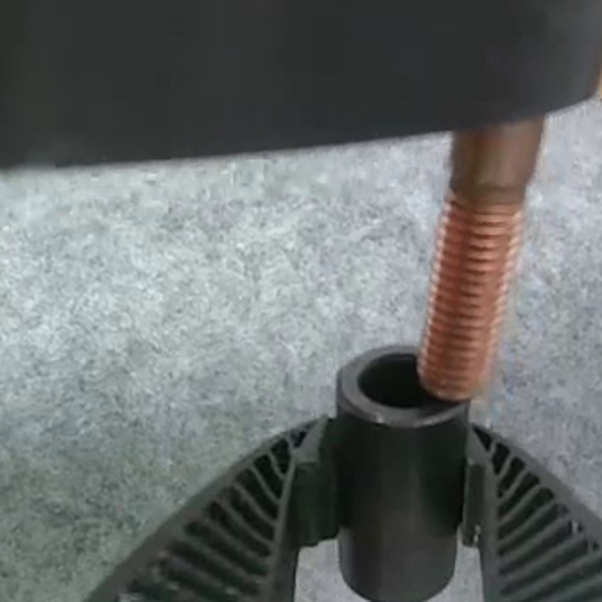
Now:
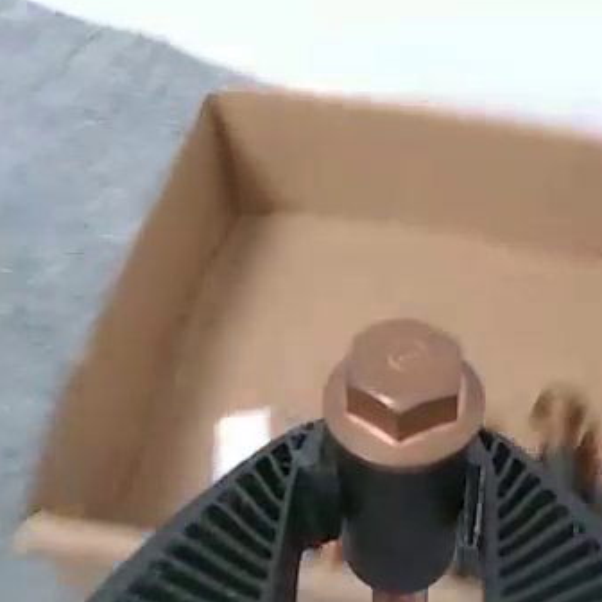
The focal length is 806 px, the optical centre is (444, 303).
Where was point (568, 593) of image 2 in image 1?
on the gripper
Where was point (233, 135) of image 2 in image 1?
out of view
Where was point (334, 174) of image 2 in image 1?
out of view
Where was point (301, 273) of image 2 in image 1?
out of view
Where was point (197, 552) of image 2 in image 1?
on the gripper
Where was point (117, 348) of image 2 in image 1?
out of view
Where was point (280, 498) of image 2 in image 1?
on the gripper
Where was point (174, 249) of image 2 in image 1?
out of view
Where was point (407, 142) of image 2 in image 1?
out of view
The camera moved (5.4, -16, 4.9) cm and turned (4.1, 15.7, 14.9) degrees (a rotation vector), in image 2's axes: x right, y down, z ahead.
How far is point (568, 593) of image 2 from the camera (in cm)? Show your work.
Same point in image 1: it moves with the camera, so can't triangulate
Depth by eye: about 9.1 cm
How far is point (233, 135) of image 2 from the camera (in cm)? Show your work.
Same point in image 1: out of view, so can't triangulate
Depth by eye: about 33.9 cm
